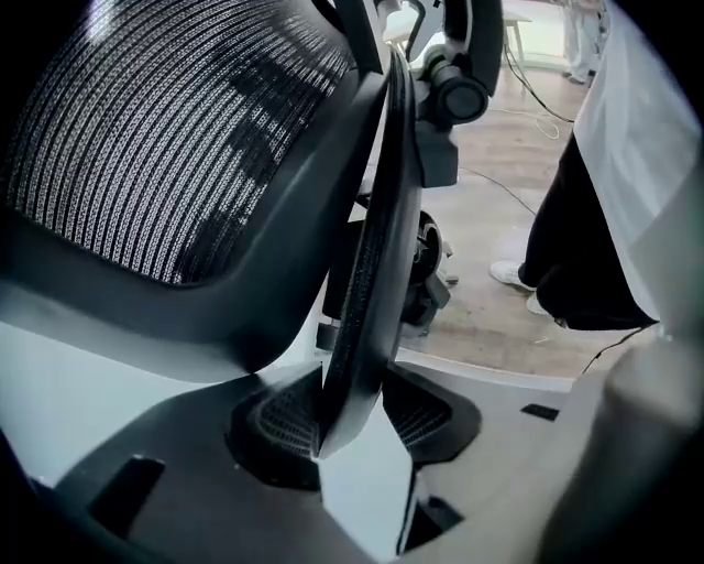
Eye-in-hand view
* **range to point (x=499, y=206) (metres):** 0.86
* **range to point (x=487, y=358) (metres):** 0.77
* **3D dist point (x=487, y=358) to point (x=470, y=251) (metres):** 0.67
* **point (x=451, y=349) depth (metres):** 0.90
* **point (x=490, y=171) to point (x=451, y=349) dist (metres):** 1.32
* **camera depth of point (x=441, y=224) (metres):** 1.08
